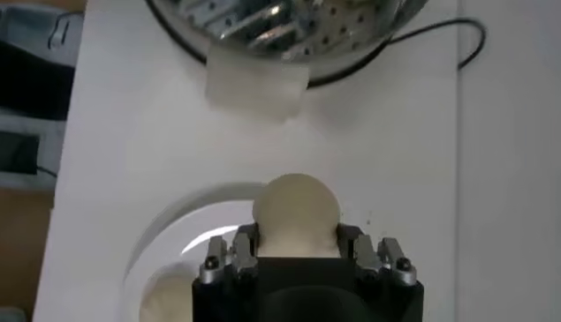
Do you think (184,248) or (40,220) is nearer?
(184,248)

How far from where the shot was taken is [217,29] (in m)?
0.295

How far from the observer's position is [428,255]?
1.459ft

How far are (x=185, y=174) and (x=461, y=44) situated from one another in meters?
0.500

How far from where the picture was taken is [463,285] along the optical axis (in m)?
0.442

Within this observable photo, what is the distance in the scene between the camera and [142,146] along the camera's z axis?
1.356ft

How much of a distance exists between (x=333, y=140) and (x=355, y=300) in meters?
0.333

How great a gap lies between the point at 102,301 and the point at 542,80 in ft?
2.538

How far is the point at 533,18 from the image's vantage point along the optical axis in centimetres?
51.4

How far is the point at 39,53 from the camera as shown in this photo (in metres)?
0.921

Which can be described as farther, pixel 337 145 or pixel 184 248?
pixel 337 145

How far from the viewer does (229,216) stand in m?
0.395

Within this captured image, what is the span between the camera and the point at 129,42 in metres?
0.429

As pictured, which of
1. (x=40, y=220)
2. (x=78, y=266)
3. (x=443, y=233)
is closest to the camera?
(x=78, y=266)

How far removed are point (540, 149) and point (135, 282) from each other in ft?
2.162

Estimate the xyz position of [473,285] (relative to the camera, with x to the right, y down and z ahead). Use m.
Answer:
(0.300, 0.193, 0.445)

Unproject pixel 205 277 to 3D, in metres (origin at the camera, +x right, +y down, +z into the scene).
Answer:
(-0.036, 0.057, 0.142)

